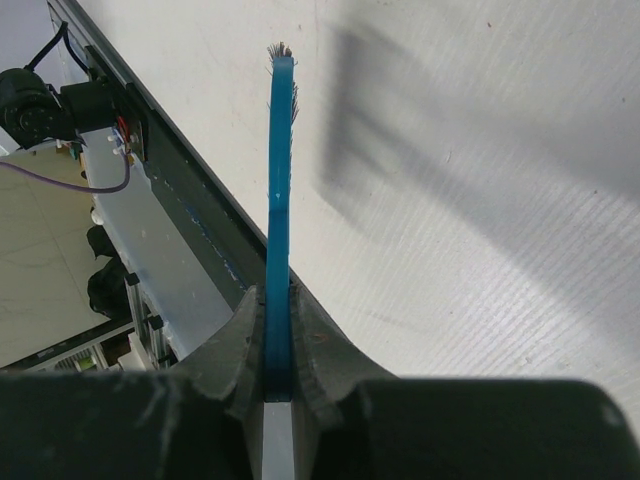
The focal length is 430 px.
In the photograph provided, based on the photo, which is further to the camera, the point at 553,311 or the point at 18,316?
the point at 18,316

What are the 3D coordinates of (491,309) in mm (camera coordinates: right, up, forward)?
(81, -33, 214)

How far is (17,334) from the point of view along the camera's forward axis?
7.872 ft

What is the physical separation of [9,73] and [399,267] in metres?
0.53

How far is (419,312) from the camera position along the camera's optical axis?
0.833ft

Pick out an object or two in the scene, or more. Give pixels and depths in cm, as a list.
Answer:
- hand brush (280,150): 14.3 cm

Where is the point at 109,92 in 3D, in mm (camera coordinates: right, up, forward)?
(-282, 197, 549)

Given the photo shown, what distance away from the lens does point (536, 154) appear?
0.17 metres

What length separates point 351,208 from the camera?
26.7 cm

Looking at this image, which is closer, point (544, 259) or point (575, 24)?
point (575, 24)

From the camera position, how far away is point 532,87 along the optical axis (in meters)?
0.16

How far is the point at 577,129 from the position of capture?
15.7 cm

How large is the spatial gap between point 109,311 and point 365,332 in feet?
8.51

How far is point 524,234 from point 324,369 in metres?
0.14

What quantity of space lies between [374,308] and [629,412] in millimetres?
138

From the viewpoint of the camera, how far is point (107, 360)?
102.48 inches

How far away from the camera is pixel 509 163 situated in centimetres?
18.1

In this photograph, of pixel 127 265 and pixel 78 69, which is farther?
pixel 127 265
